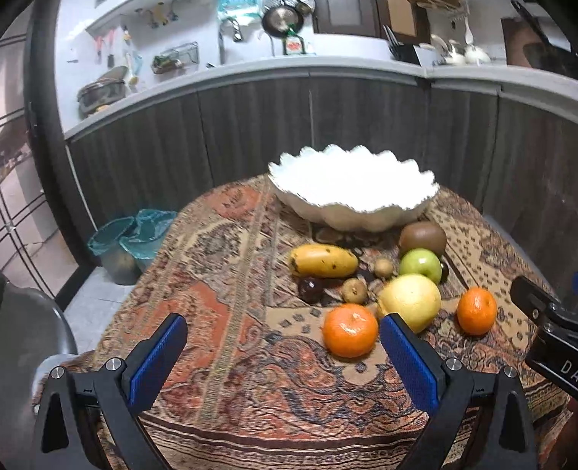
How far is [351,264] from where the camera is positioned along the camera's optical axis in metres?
0.237

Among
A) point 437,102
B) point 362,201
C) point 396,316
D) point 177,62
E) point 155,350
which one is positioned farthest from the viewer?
point 177,62

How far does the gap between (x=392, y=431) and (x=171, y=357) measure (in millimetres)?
154

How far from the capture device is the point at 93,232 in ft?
3.401

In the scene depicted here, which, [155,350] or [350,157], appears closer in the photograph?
[155,350]

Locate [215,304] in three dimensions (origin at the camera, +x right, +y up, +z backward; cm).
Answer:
(-7.6, -7.1, -22.7)

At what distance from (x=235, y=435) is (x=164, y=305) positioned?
161mm

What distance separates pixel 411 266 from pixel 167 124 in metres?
0.932

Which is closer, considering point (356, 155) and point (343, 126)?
point (356, 155)

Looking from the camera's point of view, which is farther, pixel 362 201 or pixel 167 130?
pixel 167 130

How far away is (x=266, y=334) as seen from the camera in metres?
0.197

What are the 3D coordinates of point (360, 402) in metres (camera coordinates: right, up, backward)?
(0.054, -0.123, -0.136)

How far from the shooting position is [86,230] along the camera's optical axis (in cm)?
98.7

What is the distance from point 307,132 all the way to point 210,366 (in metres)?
0.782

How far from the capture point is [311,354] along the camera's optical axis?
6.95 inches

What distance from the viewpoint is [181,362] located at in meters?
0.169

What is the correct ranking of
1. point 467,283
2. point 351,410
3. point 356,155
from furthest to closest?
point 356,155 > point 467,283 > point 351,410

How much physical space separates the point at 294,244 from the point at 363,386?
20.2 cm

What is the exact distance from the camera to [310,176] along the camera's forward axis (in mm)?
456

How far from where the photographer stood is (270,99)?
716 millimetres

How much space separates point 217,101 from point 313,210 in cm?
67.8

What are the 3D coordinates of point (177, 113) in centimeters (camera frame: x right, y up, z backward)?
(-41.7, 46.7, -73.5)

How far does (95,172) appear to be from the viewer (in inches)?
33.65
